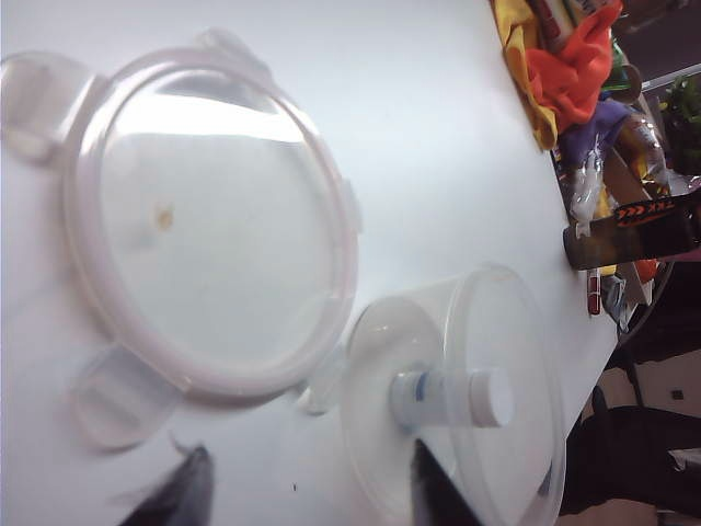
[request] How far does the spot at 15,272 lie from the point of view of this shot?
[reply] ~6.1 in
[request] Please determine whether the spot at 493,232 is closer to the camera than the spot at 615,94.
[reply] Yes
[request] Find the distance between the spot at 615,94 and the spot at 359,106.
[reply] ~27.8 in
[request] Is the spot at 20,353 more distant from the camera than 11 in?
[reply] No
